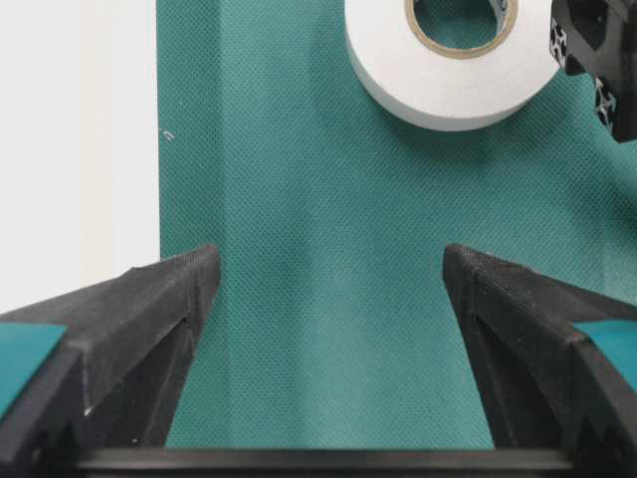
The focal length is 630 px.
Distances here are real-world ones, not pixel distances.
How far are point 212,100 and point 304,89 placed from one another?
0.108ft

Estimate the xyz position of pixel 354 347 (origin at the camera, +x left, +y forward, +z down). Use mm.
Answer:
(-16, 218, 39)

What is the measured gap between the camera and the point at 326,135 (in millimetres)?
224

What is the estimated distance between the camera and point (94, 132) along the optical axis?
22.3 centimetres

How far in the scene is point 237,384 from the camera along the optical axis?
0.716 ft

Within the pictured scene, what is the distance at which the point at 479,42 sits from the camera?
0.734ft

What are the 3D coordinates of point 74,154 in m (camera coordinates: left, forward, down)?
(0.083, 0.223, -0.028)

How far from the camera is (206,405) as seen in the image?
21.8 cm

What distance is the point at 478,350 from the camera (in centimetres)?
14.0

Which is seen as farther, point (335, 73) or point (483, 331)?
point (335, 73)

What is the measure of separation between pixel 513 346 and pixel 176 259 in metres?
0.076

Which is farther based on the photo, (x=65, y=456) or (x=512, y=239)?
(x=512, y=239)

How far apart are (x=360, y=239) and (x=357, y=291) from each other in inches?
0.71

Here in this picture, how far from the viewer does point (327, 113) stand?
0.737ft

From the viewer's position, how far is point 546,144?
0.220m

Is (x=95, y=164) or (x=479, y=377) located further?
(x=95, y=164)

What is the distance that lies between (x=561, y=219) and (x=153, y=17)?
0.149 metres
